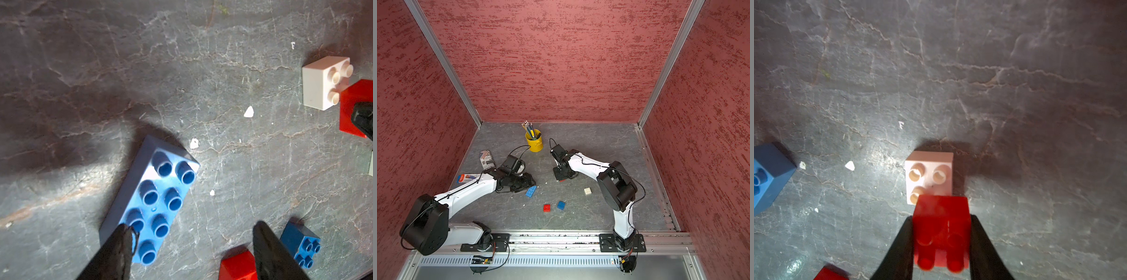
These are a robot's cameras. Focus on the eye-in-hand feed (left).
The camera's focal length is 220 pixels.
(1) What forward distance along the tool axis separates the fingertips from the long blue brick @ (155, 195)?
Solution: Around 1.0 in forward.
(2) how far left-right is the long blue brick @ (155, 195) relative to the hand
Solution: Estimate: 0.8 in left.
